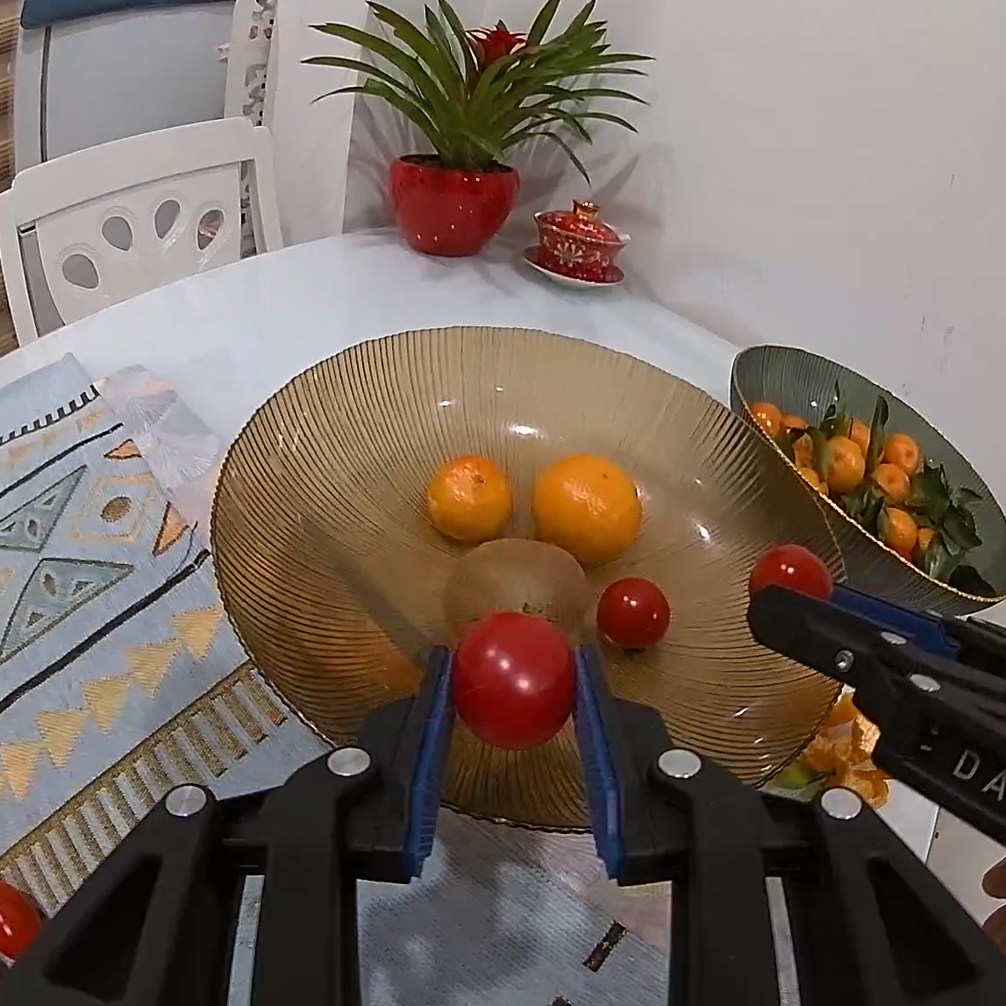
Q: Grasp planning: width of the loose small tomato at column 633, row 614? No need to be exact. Spell it out.
A: Three centimetres
Q: Tell me the width of the smaller mandarin at column 469, row 497 in the real world. No need to be exact. Spell it out.
A: Four centimetres
Q: From this vantage point, how far off is the smaller mandarin at column 469, row 497? No need to be exact. Spell it out.
A: Twenty-six centimetres
Q: Which would the camera see as farther away: the potted plant at column 453, row 203 or the loose small tomato at column 633, row 614?
A: The potted plant
Q: Given the red tomato at column 512, row 680 and the red lidded cup at column 579, row 239, return the one closer to the camera.
A: The red tomato
